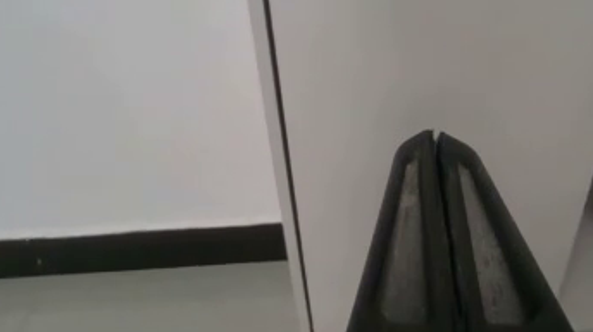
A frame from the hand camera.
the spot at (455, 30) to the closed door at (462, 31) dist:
0.5 centimeters
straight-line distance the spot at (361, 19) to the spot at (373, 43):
1.7 centimeters
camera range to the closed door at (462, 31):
33.4 centimeters
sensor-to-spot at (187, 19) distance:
61.9 centimeters
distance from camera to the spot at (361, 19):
32.8 centimeters
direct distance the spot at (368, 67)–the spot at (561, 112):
14.3 centimeters
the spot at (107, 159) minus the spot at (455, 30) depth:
39.8 centimeters
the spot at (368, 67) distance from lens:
34.7 centimeters
